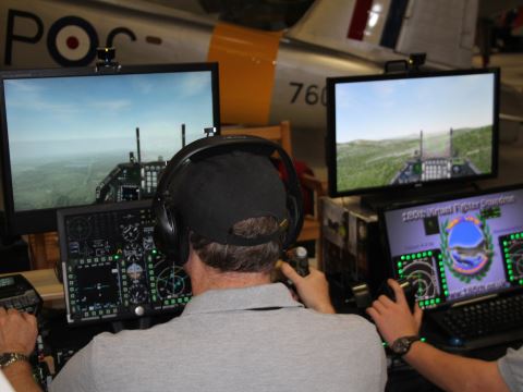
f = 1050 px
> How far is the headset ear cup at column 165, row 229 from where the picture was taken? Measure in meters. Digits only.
1.69
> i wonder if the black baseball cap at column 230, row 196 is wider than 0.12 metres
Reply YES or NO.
YES
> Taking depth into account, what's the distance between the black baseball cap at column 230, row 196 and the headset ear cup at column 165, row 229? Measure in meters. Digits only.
0.17
